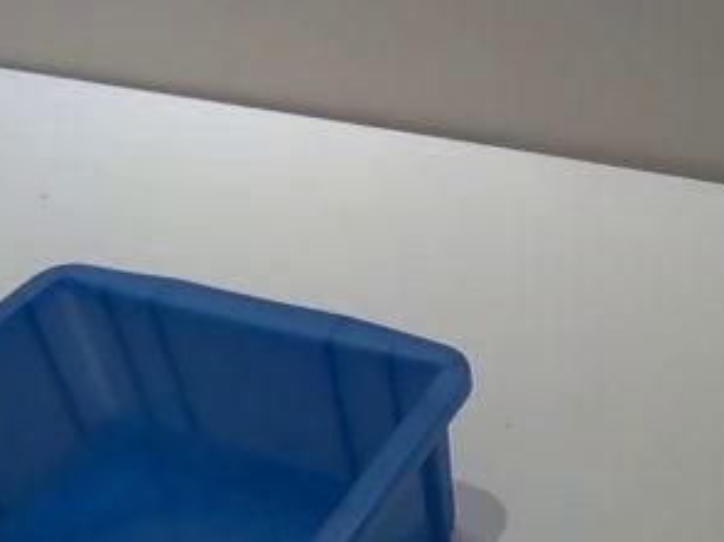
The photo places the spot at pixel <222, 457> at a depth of 15.0 in.
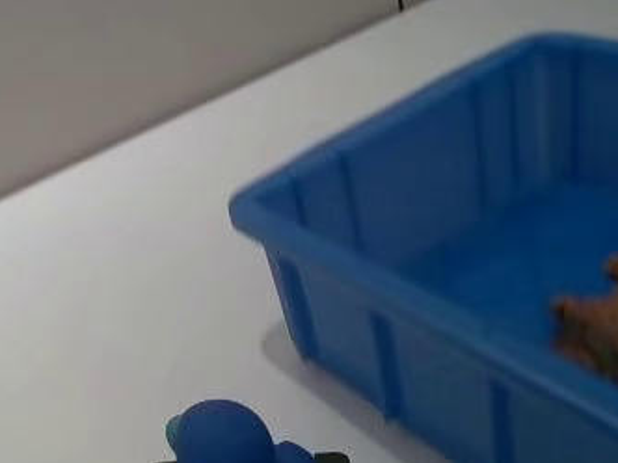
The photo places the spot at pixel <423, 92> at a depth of 12.0 in.
